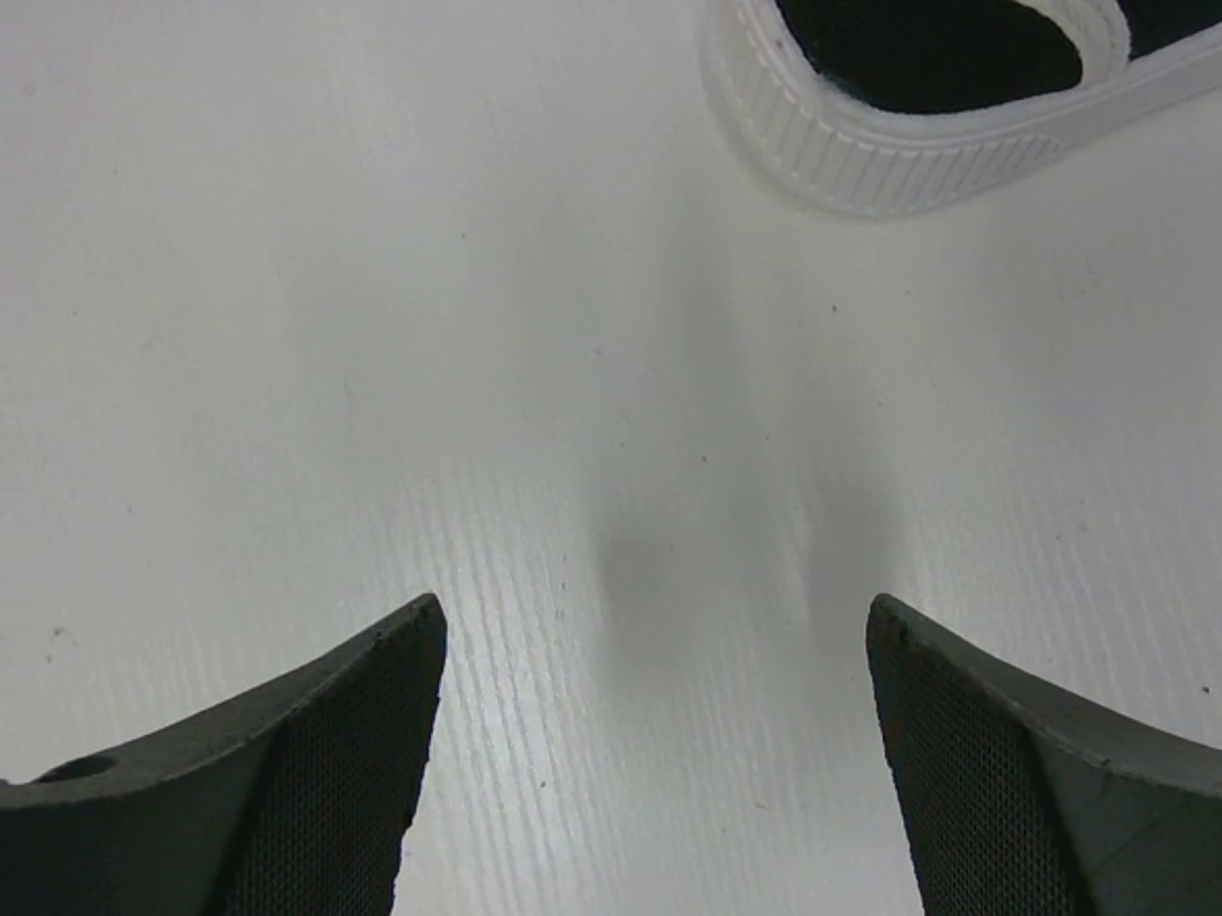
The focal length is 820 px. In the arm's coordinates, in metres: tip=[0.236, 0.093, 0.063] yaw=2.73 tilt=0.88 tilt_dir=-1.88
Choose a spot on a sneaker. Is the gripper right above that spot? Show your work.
Sneaker: pixel (885, 109)
Going straight down, the gripper lands at: (681, 588)
Error right in the picture ≈ 0.044 m
Error up in the picture ≈ 0.094 m
Picture right, in the arm's axes = (cos(yaw), sin(yaw)) = (cos(2.73), sin(2.73)) = (-0.916, 0.400)
Picture up, in the arm's axes = (-sin(yaw), cos(yaw)) = (-0.400, -0.916)
Move = error right × picture right + error up × picture up = 0.044 × (-0.916, 0.400) + 0.094 × (-0.400, -0.916) = (-0.078, -0.069) m
Goal = tip + move = (0.236, 0.093) + (-0.078, -0.069) = (0.158, 0.024) m
Distance to move = √((-0.078)² + (-0.069)²) = 0.104 m
Lined up (within 0.02 m)? 0.104 ≥ 0.02, so no
